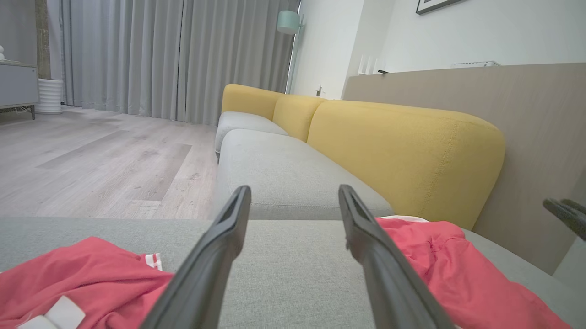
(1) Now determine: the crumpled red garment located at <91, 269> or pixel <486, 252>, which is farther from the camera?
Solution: pixel <486, 252>
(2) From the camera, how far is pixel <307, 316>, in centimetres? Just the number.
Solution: 23
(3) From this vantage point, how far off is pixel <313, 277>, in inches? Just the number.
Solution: 11
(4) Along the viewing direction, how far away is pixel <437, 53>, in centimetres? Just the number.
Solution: 133
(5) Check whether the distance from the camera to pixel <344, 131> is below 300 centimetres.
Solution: Yes
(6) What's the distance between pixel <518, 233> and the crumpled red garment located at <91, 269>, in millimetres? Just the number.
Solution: 1061
